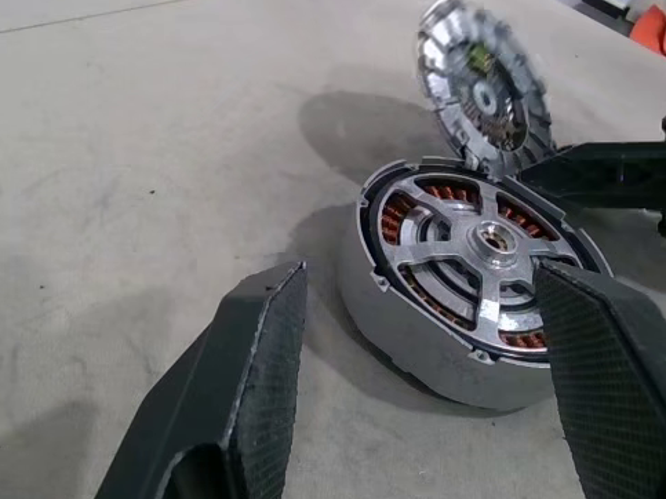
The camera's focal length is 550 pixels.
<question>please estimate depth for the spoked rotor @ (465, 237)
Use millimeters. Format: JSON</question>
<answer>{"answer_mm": 154}</answer>
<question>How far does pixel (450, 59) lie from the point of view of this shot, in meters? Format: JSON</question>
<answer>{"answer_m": 0.198}</answer>
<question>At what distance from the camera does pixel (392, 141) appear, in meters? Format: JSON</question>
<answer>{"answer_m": 0.223}</answer>
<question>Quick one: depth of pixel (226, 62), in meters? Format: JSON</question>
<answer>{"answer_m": 0.229}</answer>
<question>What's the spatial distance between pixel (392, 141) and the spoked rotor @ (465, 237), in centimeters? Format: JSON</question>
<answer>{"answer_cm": 8.2}</answer>
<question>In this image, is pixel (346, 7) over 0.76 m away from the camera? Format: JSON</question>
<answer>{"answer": false}</answer>
